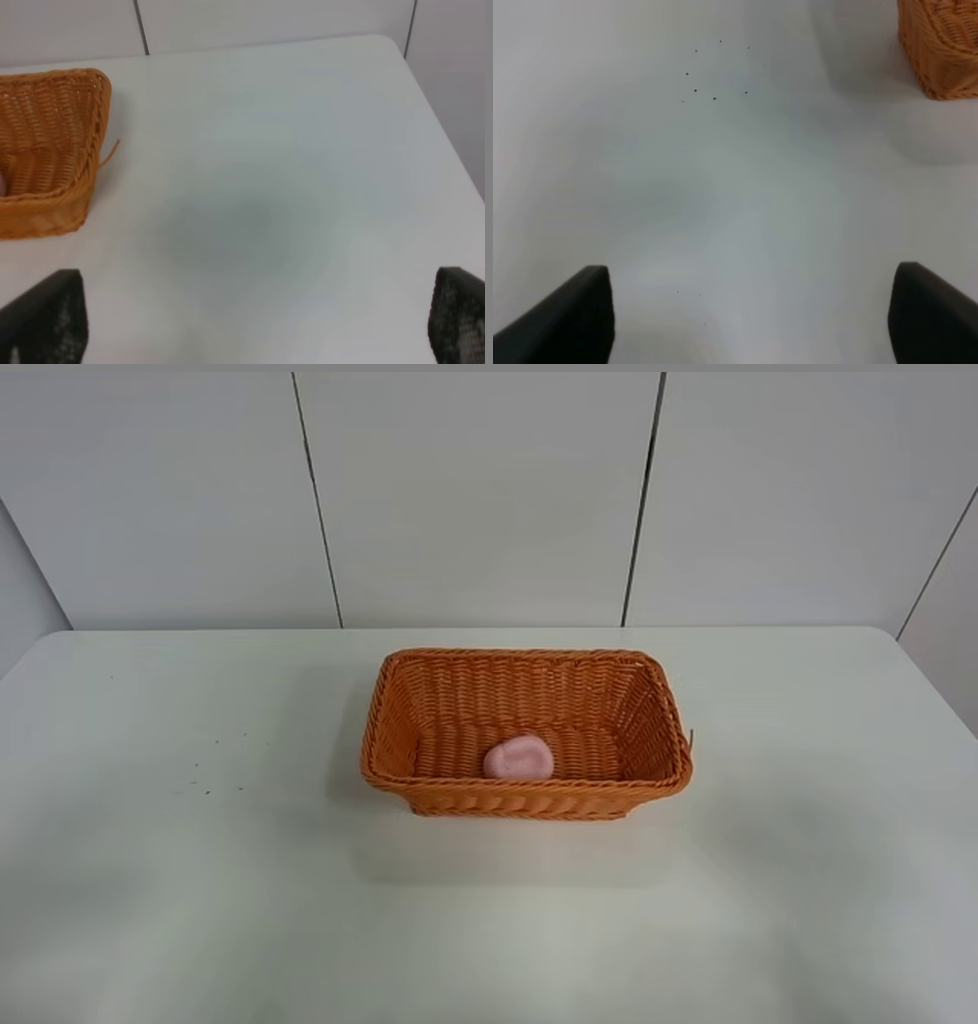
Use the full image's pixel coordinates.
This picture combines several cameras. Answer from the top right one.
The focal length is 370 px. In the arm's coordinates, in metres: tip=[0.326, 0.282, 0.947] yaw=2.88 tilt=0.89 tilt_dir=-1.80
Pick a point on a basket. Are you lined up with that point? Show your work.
Basket: pixel (940, 45)
Where the gripper would land if lowered vertically: (742, 349)
Gap right in the picture: about 0.169 m
Gap up in the picture: about 0.230 m
Picture right, in the arm's axes = (cos(yaw), sin(yaw)) = (cos(2.88), sin(2.88)) = (-0.966, 0.259)
Picture up, in the arm's axes = (-sin(yaw), cos(yaw)) = (-0.259, -0.966)
Move = gap right * picture right + gap up * picture up = 0.169 * (-0.966, 0.259) + 0.230 * (-0.259, -0.966) = (-0.223, -0.178) m
New position = tip + move = (0.326, 0.282) + (-0.223, -0.178) = (0.103, 0.104) m
Length of the move = sqrt((-0.223)^2 + (-0.178)^2) = 0.285 m
Lined up (within 0.02 m)? 0.285 >= 0.02, so no
